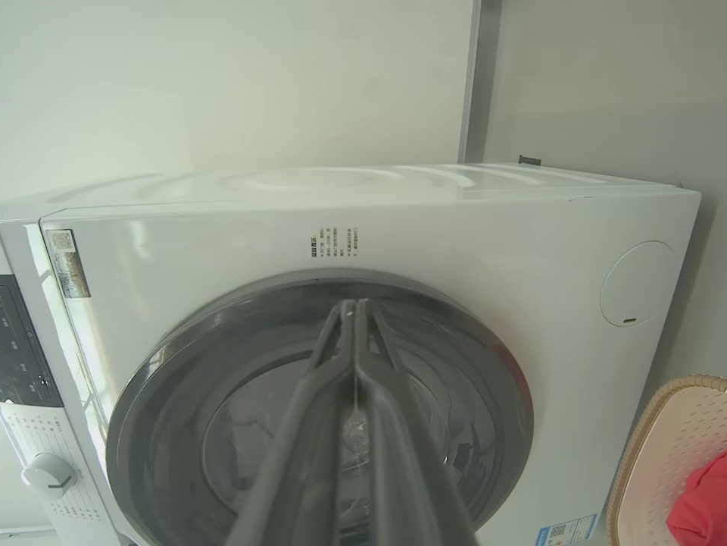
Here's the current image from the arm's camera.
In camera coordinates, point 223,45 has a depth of 822 millimetres.
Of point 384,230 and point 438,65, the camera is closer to point 384,230.
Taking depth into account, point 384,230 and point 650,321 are 377 millimetres apart.
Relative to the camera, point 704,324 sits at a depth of 444 millimetres.
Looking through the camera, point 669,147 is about 497 millimetres away.
